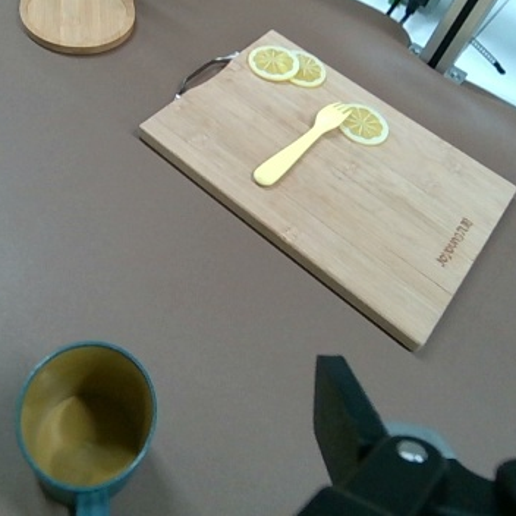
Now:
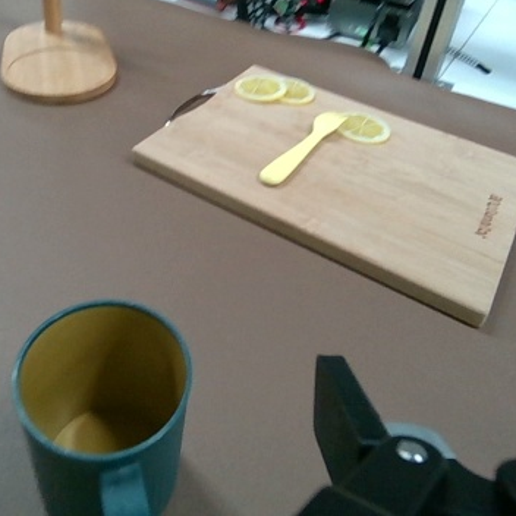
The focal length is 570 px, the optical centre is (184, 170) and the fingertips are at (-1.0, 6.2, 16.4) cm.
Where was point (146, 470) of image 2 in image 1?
[111, 491]
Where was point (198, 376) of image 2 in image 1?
[169, 370]
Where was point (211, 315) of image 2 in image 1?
[188, 315]
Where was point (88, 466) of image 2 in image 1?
[68, 491]
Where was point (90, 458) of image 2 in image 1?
[69, 487]
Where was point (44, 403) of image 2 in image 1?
[38, 403]
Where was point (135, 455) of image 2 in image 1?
[104, 487]
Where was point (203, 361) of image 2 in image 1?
[176, 359]
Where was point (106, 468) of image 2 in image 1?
[81, 493]
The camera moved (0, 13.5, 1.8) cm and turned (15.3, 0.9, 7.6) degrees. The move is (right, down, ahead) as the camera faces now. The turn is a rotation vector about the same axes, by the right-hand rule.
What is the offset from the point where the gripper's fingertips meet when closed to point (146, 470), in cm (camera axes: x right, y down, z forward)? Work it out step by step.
Match in image 1: (111, 491)
Lens distortion: small
Corrected for the turn = (111, 491) rotated by (-15.3, -0.9, -7.6) degrees = (149, 744)
Shift in y = 744 − 470 = 274 px
Pixels from centre = 744 − 170 = 574 px
Depth = (focal length × move down − pixels from centre × move ahead) ÷ shift = (570 × 13.5 − 574 × 1.8) ÷ 274 = (7695 − 1033.2) ÷ 274 = 6661.8 ÷ 274 = 24.3 cm
Right of the camera = (x − centre x) × depth ÷ focal length = (146 − 184) × 24.3 ÷ 570 = -1.6 cm
Down from the camera = (y − centre y) × depth ÷ focal length = (470 − 170) × 24.3 ÷ 570 = 12.8 cm
From the fingertips = (right, down, depth) − fingertips = (-1.6, 12.8, 24.3) − (-1.0, 6.2, 16.4) = (-0.6, 6.6, 7.9) cm
Between the fingers? no
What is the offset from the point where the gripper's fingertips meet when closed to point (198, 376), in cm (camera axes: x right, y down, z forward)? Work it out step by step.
Match in image 1: (169, 370)
Lens distortion: small
Corrected for the turn = (169, 370) rotated by (-15.3, -0.9, -7.6) degrees = (199, 564)
Shift in y = 564 − 376 = 188 px
Pixels from centre = 564 − 170 = 394 px
Depth = (focal length × move down − pixels from centre × move ahead) ÷ shift = (570 × 13.5 − 394 × 1.8) ÷ 188 = (7695 − 709.2) ÷ 188 = 6985.8 ÷ 188 = 37.2 cm
Right of the camera = (x − centre x) × depth ÷ focal length = (198 − 184) × 37.2 ÷ 570 = 0.9 cm
Down from the camera = (y − centre y) × depth ÷ focal length = (376 − 170) × 37.2 ÷ 570 = 13.4 cm
From the fingertips = (right, down, depth) − fingertips = (0.9, 13.4, 37.2) − (-1.0, 6.2, 16.4) = (1.9, 7.2, 20.8) cm
Between the fingers? no
